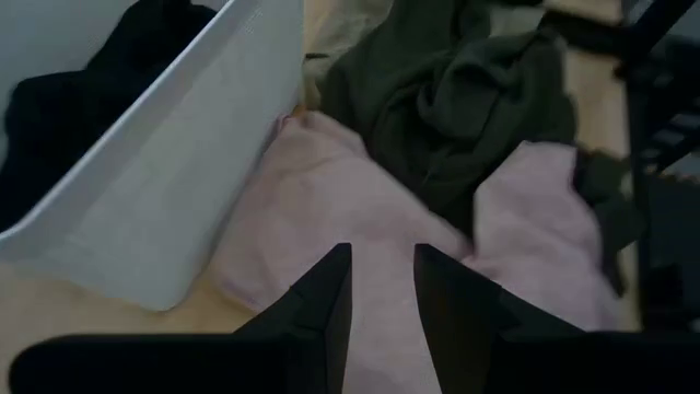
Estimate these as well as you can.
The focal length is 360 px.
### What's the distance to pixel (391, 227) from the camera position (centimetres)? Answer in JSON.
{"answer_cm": 30.9}

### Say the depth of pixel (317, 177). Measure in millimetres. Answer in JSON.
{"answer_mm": 317}

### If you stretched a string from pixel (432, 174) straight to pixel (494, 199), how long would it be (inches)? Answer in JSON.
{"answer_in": 2.6}

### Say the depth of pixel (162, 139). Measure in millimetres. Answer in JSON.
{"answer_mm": 231}

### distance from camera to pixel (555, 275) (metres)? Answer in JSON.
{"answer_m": 0.268}

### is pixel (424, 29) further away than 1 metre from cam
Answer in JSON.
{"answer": false}

